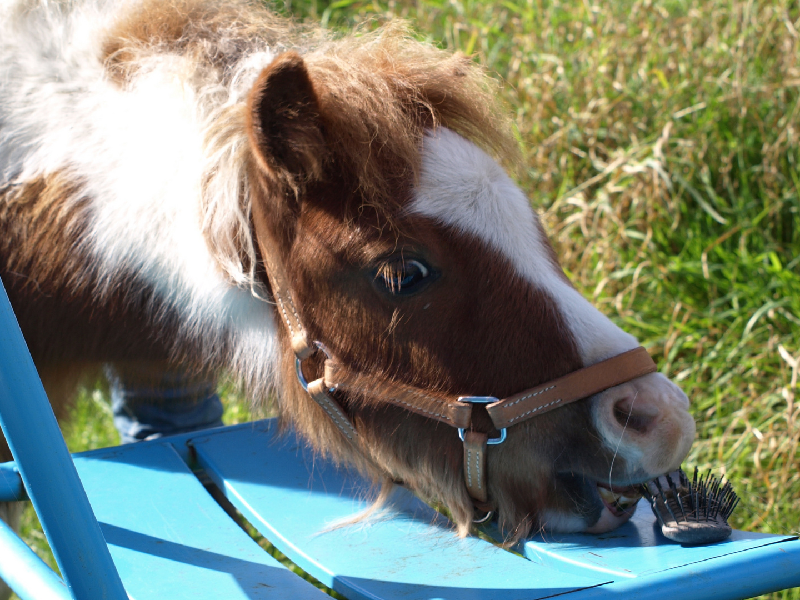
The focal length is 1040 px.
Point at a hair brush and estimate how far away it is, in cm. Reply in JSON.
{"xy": [691, 506], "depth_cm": 73.2}
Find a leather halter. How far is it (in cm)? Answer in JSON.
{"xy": [434, 400], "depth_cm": 75.6}
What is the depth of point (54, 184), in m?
0.822
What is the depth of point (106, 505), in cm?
85.3
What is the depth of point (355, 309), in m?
0.766
